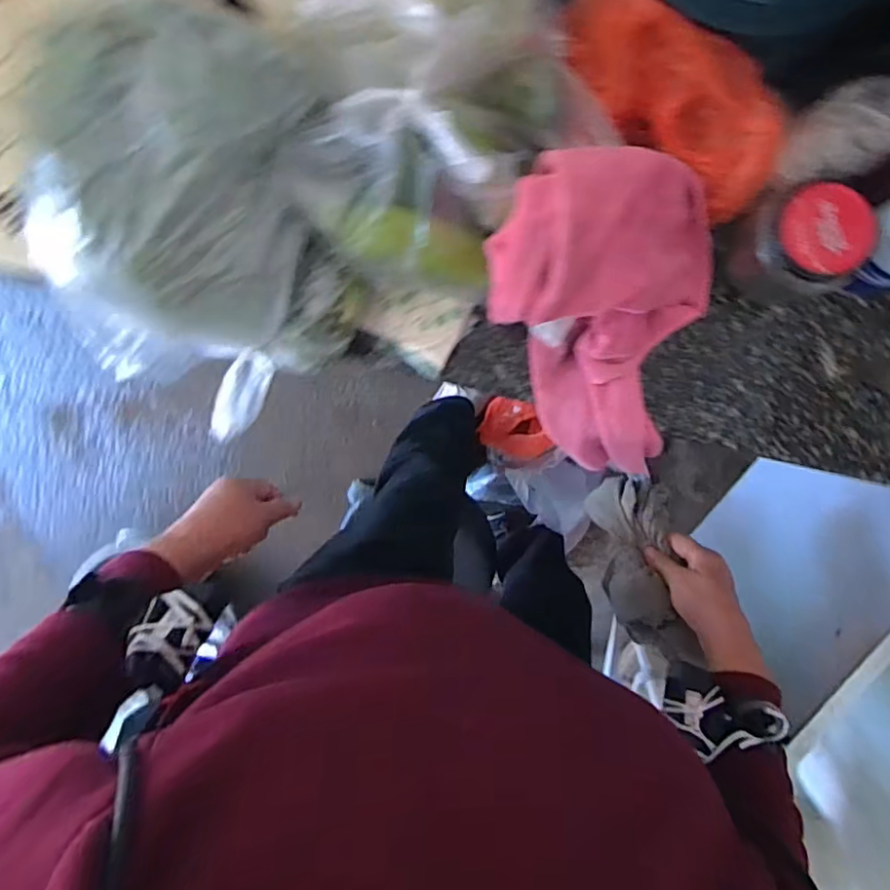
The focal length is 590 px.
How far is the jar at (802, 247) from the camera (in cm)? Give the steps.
Endpoints: (731, 241), (877, 241)
Real span ≈ 11.5 cm
Span in pixels = 877 − 731 = 146 px
Distance from the camera = focal length × real span / span in pixels = 590 × 11.5 / 146 = 46.5 cm
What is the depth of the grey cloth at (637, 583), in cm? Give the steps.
Endpoints: (619, 476), (667, 662)
Real span ≈ 20.1 cm
Span in pixels = √((667 − 619)² + (662 − 476)²) = 192 px
Distance from the camera = focal length × real span / span in pixels = 590 × 20.1 / 192 = 61.8 cm
